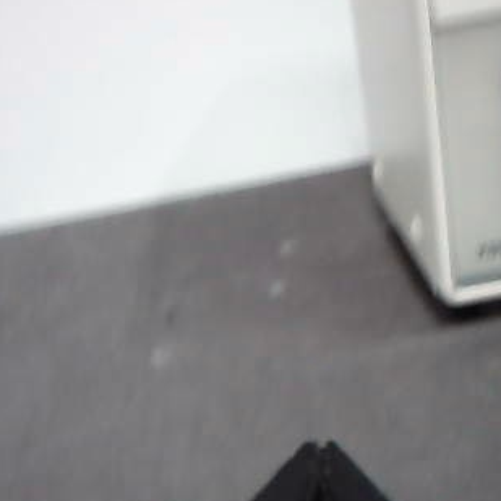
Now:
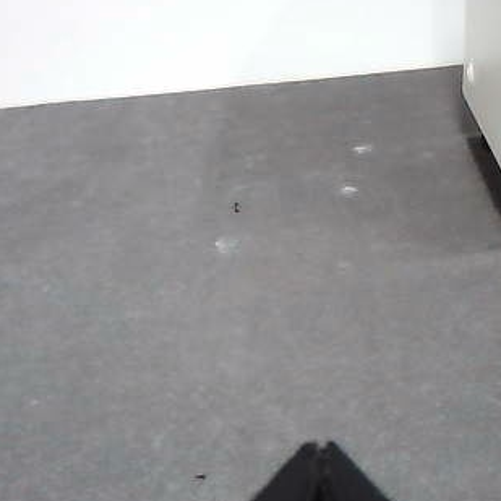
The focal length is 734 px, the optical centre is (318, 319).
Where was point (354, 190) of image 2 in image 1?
[282, 289]
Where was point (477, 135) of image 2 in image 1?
[390, 228]
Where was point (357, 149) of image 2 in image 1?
[282, 250]
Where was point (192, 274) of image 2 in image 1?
[130, 389]
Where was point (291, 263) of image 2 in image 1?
[227, 367]
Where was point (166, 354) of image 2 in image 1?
[109, 473]
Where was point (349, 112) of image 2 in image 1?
[273, 215]
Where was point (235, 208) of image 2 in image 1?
[170, 318]
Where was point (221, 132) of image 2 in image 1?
[151, 245]
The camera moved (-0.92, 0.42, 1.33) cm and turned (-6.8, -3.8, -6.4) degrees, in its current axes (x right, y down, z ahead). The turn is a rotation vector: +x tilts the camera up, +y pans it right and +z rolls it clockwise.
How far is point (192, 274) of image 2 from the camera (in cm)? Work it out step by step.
Same point in image 1: (130, 389)
Lens distortion: small
Corrected for the turn = (130, 389) rotated by (6.8, 3.8, 6.4) degrees = (180, 283)
Disparity in x = 180 − 192 = -12 px
Pixels from centre = 180 − 318 = -138 px
Depth = (focal length × move right − pixels from centre × move ahead) / disparity = (734 × (-0.92) − (-138) × 1.33) / (-12) = (-675.28 − (-183.54)) / (-12) = -491.74 / (-12) = 41.0 cm
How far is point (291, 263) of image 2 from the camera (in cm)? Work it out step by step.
Same point in image 1: (227, 367)
Lens distortion: small
Corrected for the turn = (227, 367) rotated by (6.8, 3.8, 6.4) degrees = (276, 272)
Disparity in x = 276 − 291 = -15 px
Pixels from centre = 276 − 318 = -42 px
Depth = (focal length × move right − pixels from centre × move ahead) / disparity = (734 × (-0.92) − (-42) × 1.33) / (-15) = (-675.28 − (-55.86)) / (-15) = -619.42 / (-15) = 41.3 cm
